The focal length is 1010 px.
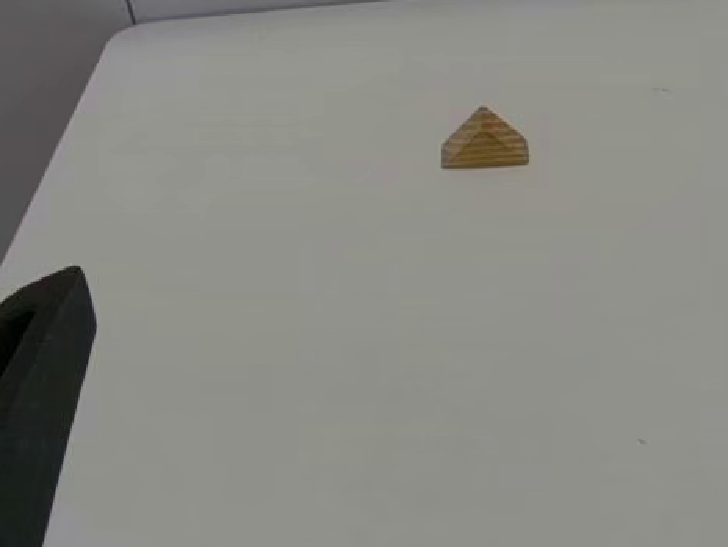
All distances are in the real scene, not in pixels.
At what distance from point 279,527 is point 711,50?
0.422m

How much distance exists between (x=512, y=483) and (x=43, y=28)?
21.39 inches

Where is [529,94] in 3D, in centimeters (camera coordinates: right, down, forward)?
(10.1, -10.7, 61.4)

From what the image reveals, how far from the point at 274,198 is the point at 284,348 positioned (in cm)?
12.0

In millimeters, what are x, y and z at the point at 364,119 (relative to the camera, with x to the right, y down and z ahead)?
(1, -91, 612)

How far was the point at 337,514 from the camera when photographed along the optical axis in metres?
0.389

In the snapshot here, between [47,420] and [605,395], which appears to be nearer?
[47,420]

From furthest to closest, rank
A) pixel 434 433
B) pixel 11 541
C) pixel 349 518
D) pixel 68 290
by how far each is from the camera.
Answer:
1. pixel 434 433
2. pixel 349 518
3. pixel 68 290
4. pixel 11 541

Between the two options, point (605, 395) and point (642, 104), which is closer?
point (605, 395)

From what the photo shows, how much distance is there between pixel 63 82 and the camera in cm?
79.4

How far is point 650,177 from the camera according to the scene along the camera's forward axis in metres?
0.536

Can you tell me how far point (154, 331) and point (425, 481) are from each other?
16.2cm

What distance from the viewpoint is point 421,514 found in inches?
15.14

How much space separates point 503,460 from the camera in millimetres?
401

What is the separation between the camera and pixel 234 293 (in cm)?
50.0

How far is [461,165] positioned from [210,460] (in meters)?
0.231

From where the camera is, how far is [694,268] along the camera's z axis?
476 millimetres

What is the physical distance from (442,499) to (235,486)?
0.276ft

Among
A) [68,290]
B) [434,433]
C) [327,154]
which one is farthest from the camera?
[327,154]

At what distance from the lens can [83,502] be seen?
1.341 feet

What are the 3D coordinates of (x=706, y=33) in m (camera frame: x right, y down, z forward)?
(0.220, -0.153, 0.646)

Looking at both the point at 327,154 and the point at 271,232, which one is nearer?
the point at 271,232

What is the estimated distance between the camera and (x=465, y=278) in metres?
0.489
